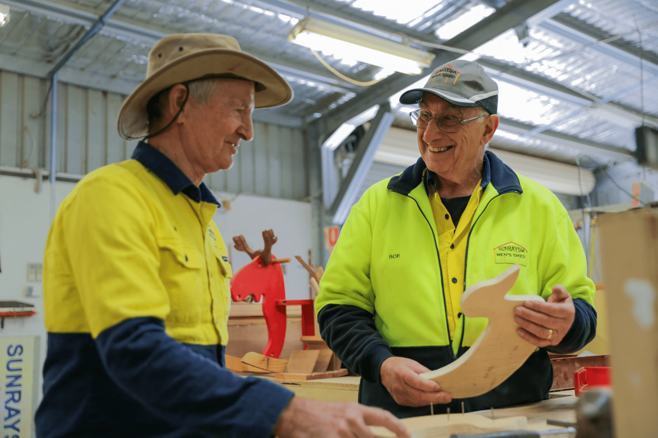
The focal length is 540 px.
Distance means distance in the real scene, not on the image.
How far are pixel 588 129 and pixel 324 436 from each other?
890 centimetres

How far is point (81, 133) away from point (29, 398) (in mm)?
2791

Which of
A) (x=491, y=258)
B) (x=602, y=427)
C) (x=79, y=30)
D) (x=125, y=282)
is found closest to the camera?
(x=602, y=427)

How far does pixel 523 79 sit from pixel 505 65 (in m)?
0.36

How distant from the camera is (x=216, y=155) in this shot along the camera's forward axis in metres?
1.27

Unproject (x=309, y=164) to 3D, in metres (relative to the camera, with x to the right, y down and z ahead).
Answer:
(-0.28, -0.77, 7.62)

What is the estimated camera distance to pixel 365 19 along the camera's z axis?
202 inches

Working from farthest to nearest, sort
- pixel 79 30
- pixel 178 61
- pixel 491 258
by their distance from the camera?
pixel 79 30 > pixel 491 258 > pixel 178 61

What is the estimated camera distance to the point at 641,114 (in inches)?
307

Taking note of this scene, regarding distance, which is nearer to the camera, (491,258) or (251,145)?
(491,258)

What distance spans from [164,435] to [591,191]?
1036 cm

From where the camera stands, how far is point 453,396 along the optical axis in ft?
4.40

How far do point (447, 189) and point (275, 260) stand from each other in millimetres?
1990

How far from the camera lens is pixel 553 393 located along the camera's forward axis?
6.17ft

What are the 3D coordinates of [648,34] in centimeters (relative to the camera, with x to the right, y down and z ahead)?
(332, -192, 562)

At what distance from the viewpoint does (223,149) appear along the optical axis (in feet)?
4.20

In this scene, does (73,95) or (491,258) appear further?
(73,95)

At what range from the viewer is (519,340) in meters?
1.29

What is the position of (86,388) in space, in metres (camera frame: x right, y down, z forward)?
(-0.44, 0.31, 0.99)

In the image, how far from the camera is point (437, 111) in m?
1.71

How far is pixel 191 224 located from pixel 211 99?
0.29m

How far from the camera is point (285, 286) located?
22.9 ft

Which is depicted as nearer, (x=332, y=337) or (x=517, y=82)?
(x=332, y=337)
